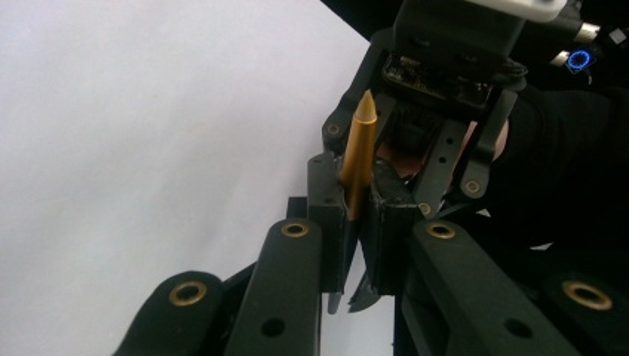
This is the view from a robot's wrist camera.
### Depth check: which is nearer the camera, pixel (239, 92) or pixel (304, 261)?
pixel (304, 261)

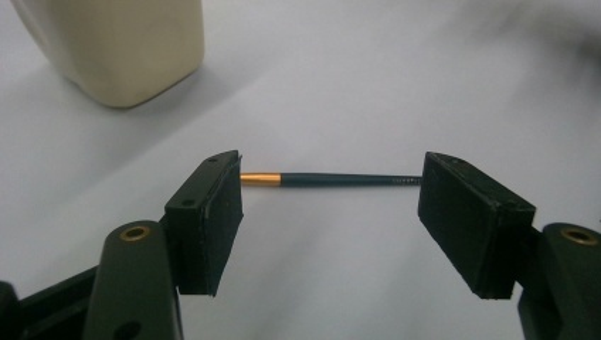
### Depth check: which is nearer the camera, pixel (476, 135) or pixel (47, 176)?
pixel (47, 176)

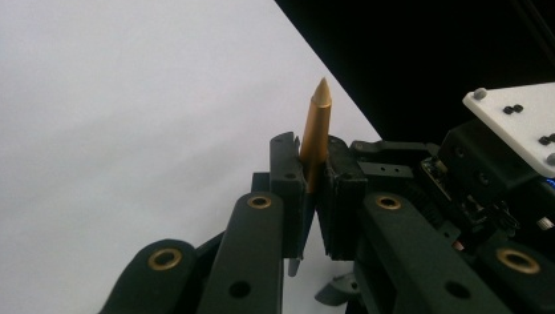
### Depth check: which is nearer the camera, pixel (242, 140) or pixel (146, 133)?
pixel (146, 133)

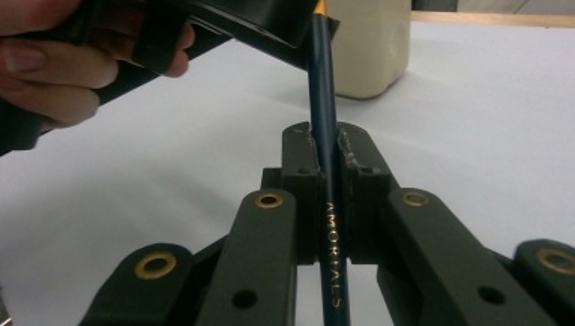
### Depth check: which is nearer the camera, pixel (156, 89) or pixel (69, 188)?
pixel (69, 188)

